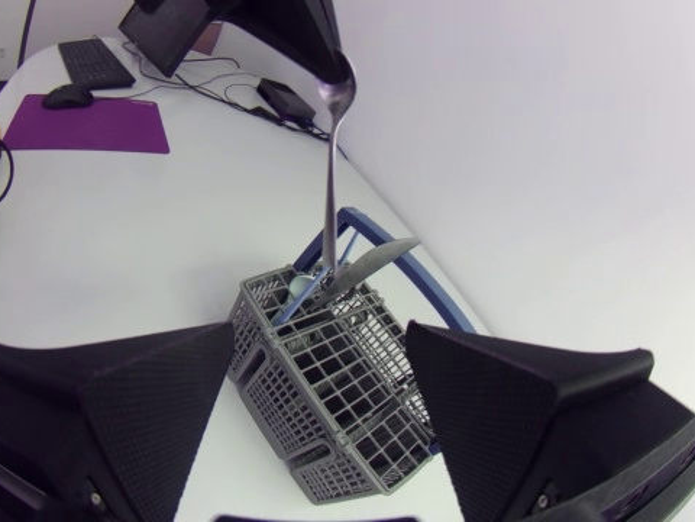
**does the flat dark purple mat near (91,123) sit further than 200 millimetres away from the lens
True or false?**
True.

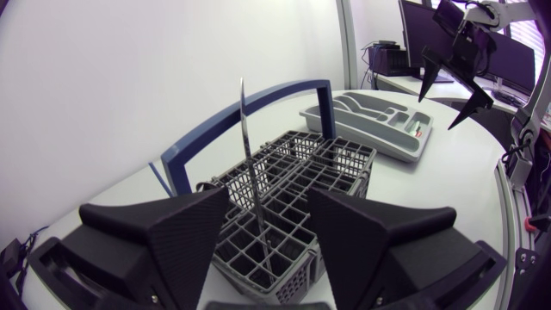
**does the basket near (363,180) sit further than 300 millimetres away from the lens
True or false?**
False.

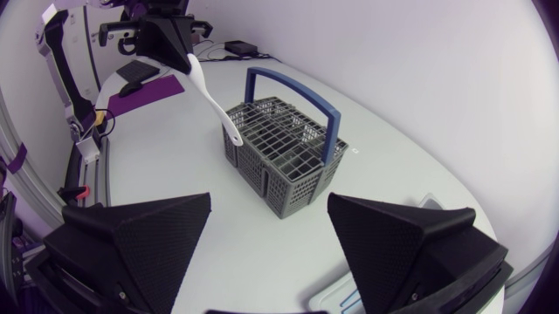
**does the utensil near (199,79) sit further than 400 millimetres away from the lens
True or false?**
False.

